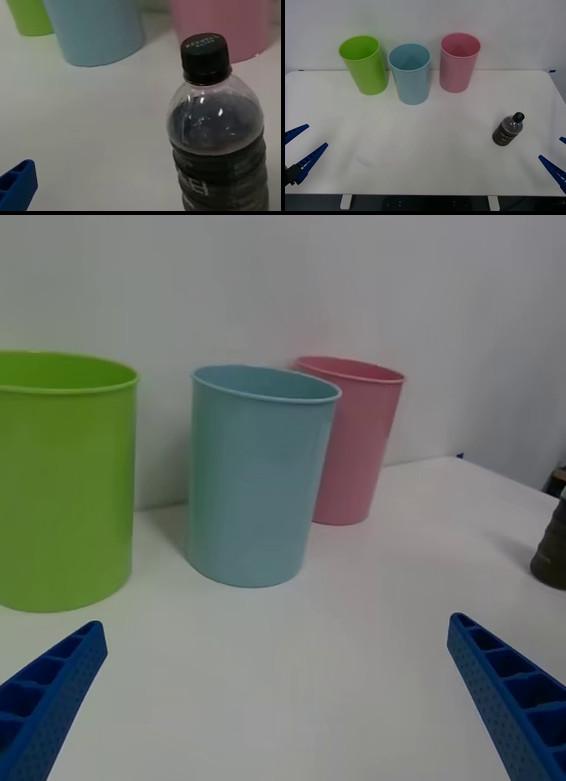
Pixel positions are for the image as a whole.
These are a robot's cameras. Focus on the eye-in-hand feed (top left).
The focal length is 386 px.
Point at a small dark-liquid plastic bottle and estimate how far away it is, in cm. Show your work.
Pixel: (218, 151)
Edge pixels: (171, 151), (265, 143)
Apparent span = sqrt((265 - 171)^2 + (151 - 143)^2) = 94 px
Physical span: about 6.5 cm
Depth = focal length * physical span / apparent span = 386 * 6.5 / 94 = 26.7 cm
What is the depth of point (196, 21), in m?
0.55
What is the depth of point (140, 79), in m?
0.57
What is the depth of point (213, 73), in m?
0.24
